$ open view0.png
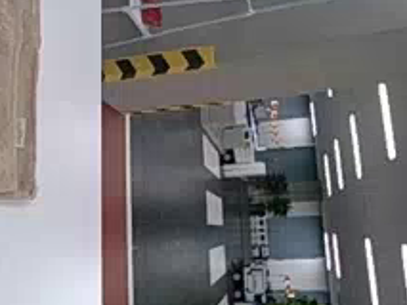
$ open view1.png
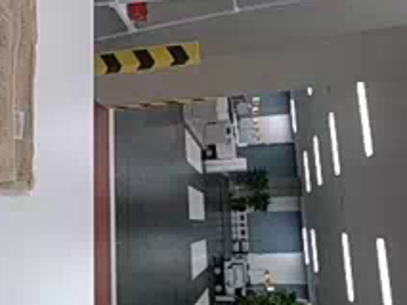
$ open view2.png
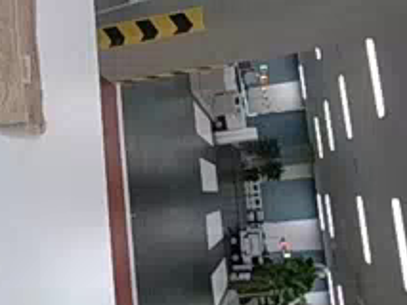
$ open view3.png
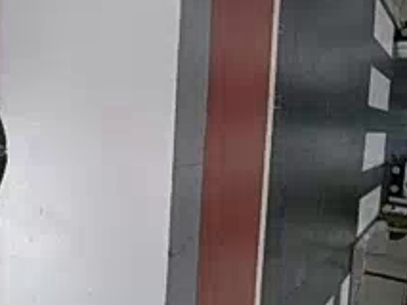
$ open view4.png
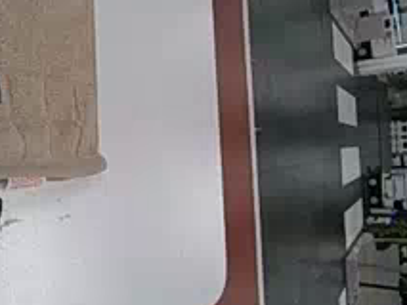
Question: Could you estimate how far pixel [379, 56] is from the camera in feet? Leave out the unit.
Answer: 27.9

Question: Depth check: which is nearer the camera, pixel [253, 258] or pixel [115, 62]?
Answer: pixel [115, 62]

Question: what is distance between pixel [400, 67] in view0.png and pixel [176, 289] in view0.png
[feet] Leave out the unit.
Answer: 10.0

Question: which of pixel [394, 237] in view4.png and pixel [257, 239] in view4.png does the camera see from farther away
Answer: pixel [394, 237] in view4.png

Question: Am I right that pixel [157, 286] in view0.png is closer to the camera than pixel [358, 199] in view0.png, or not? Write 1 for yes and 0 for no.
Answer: 1

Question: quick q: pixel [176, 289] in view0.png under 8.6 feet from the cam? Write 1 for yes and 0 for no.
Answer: 0

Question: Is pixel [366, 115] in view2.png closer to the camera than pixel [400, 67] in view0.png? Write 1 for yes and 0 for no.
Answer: 0

